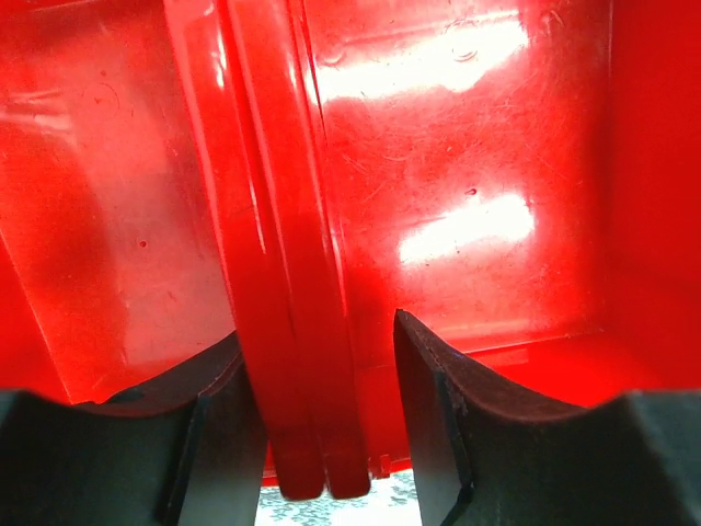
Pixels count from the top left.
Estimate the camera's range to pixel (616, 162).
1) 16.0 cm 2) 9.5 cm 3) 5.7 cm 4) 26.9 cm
1

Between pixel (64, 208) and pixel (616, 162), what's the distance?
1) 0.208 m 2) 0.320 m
1

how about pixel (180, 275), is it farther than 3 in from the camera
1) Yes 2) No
1

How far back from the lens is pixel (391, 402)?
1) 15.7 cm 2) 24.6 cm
1

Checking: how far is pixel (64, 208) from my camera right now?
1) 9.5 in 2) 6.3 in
2

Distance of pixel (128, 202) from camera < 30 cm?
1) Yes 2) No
1

